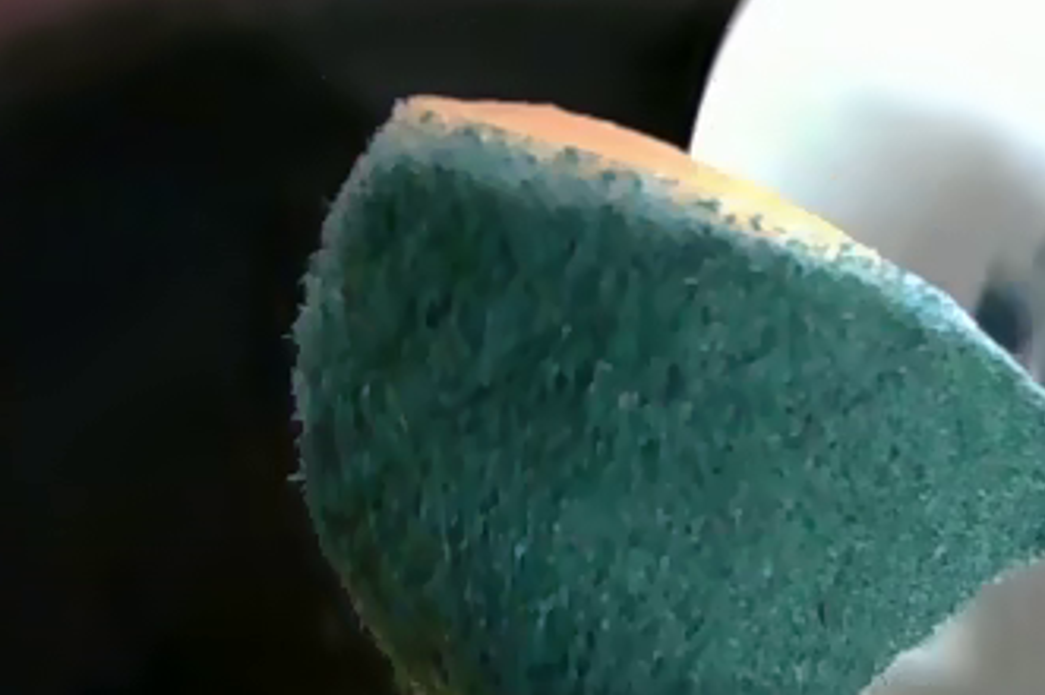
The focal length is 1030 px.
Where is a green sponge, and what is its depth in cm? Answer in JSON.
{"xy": [661, 510], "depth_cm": 6.8}
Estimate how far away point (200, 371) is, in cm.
14.7
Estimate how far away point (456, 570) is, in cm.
6.8
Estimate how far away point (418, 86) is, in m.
0.170
